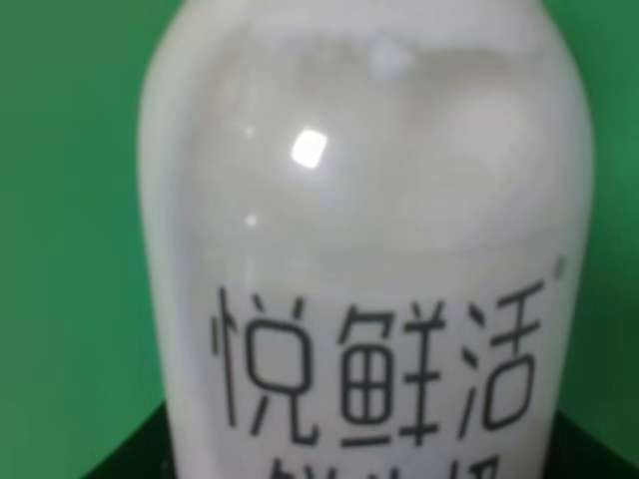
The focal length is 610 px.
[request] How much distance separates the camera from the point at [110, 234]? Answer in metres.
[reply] 0.177 m
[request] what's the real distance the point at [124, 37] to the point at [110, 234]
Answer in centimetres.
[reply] 5.5 cm
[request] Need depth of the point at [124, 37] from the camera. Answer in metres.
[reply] 0.165 m
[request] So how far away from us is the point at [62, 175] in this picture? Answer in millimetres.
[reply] 172 mm
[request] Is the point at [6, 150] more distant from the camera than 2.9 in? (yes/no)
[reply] yes
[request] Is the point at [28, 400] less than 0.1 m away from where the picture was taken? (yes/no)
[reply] no
